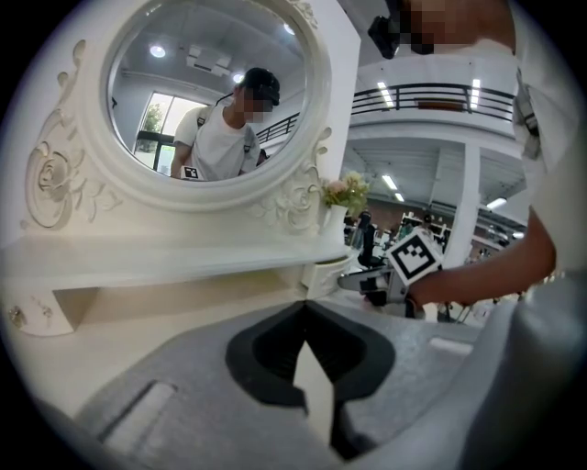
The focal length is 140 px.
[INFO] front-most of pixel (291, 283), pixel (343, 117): pixel (291, 283)
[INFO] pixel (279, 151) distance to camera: 28.5 cm
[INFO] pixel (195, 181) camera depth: 20.1 cm
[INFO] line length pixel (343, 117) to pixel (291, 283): 58.8 cm
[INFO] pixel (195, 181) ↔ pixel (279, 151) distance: 18.6 cm
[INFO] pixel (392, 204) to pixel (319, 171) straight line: 647.9 cm
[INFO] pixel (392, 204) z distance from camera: 533.1 cm
